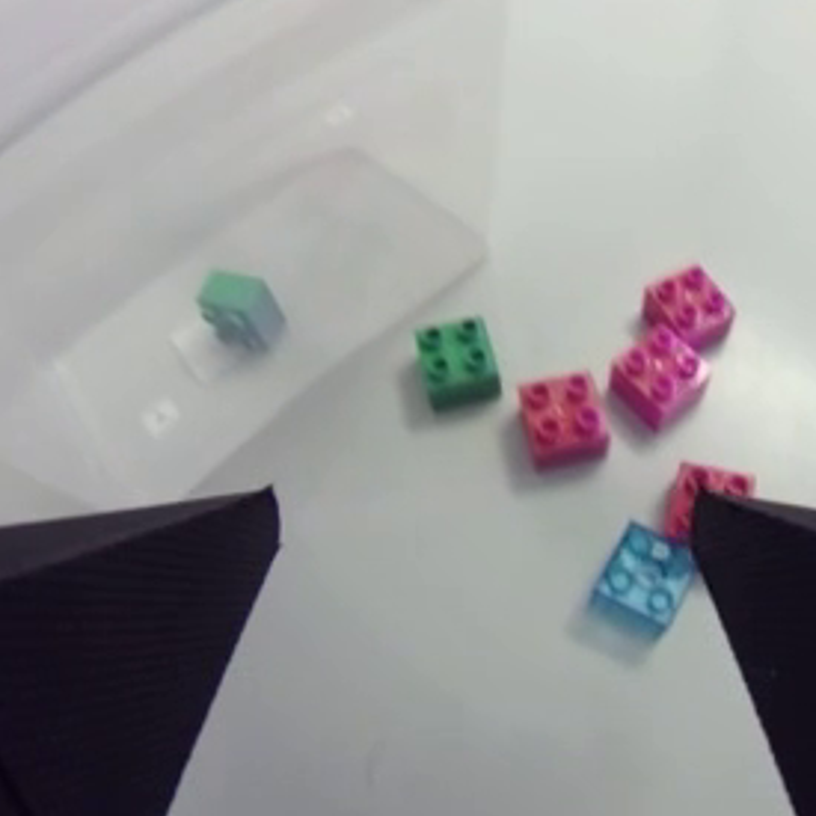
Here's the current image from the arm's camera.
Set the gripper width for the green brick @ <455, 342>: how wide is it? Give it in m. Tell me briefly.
0.030 meters, roughly.

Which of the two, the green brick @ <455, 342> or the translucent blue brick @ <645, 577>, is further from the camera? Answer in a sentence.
The green brick is the more distant one.

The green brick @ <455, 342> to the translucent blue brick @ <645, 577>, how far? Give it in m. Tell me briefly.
~0.128 meters

